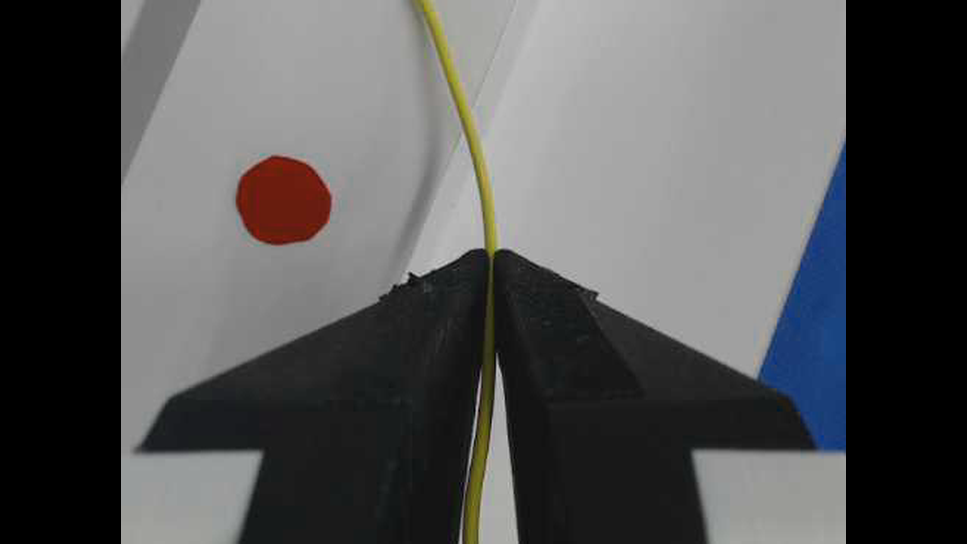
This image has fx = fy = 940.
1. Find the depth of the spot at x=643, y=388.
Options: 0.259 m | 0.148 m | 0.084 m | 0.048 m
0.084 m
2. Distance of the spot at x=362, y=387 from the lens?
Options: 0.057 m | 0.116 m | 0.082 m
0.082 m
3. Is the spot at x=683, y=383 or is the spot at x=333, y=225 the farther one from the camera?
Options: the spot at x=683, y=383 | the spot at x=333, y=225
the spot at x=333, y=225
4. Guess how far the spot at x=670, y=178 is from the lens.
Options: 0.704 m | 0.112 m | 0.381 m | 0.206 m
0.206 m
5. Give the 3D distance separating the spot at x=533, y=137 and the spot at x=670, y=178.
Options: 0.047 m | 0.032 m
0.032 m
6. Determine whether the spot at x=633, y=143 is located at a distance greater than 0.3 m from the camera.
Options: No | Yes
No
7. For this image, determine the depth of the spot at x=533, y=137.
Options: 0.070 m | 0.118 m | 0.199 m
0.199 m
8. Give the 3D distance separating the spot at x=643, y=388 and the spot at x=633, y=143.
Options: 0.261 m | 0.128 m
0.128 m
